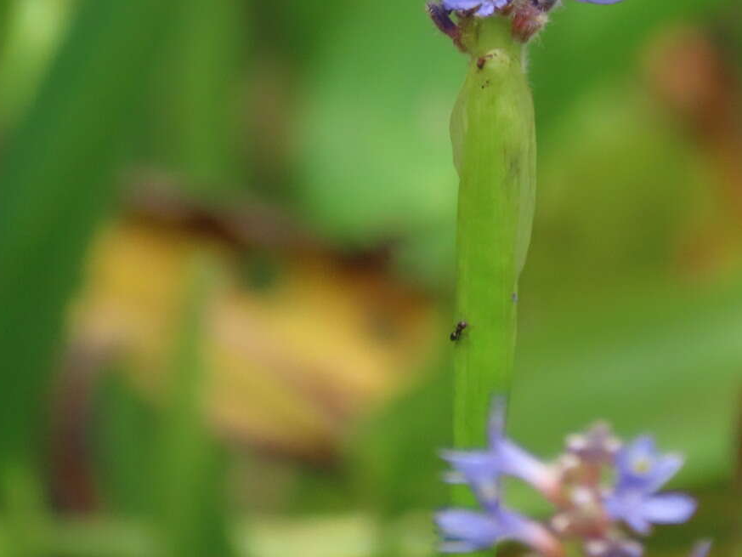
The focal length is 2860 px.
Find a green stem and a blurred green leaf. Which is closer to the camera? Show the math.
Green stem: pixel (490, 221), depth ≈ 30.5 cm
Blurred green leaf: pixel (97, 105), depth ≈ 41.4 cm
Depths: 30.5 < 41.4
Closer to the camera: green stem
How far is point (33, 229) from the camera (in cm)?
41.5
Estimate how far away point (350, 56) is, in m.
0.537
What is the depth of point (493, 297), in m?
0.305
